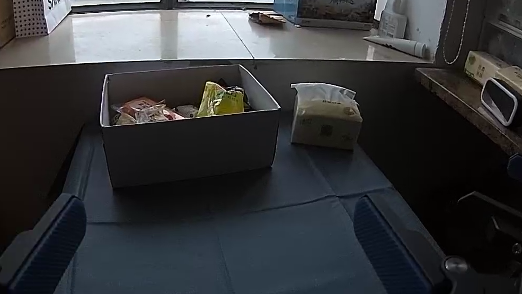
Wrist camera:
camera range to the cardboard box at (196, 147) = 52cm.
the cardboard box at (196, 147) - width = 28cm.
